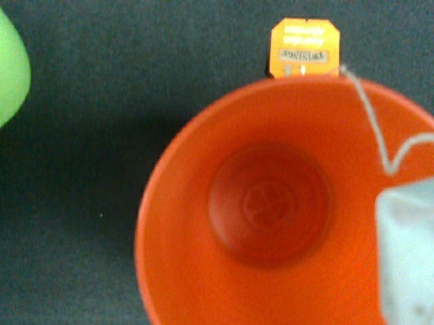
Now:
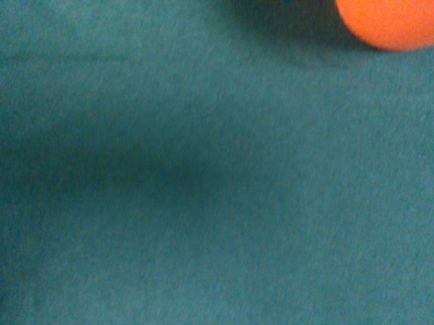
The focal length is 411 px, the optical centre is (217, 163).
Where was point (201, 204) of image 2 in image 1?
out of view
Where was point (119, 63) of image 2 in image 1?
out of view
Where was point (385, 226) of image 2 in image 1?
out of view
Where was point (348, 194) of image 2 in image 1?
out of view
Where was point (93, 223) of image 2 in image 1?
out of view
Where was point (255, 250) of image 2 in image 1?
out of view
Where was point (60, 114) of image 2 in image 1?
out of view
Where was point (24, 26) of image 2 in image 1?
out of view
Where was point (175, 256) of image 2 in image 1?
out of view
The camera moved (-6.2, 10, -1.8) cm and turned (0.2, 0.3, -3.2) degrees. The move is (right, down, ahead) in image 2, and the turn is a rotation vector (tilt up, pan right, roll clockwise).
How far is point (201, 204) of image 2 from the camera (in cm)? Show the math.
Match in image 1: out of view, so can't triangulate
Estimated depth: about 19.5 cm
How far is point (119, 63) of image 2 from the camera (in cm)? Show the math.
Match in image 1: out of view, so can't triangulate
Estimated depth: about 19.4 cm
